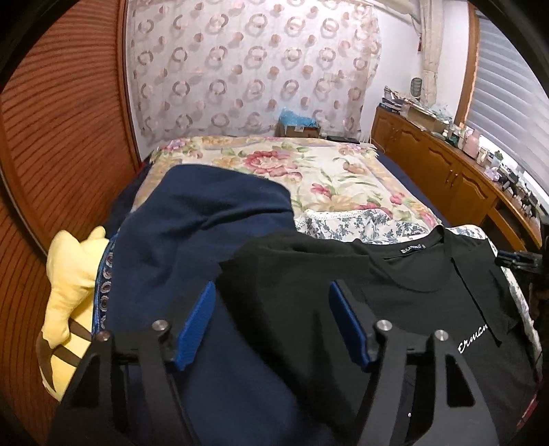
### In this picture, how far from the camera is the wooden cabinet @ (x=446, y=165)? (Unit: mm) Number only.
1114

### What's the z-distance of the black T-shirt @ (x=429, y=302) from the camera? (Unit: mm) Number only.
203

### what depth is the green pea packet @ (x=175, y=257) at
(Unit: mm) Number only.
green pea packet not visible

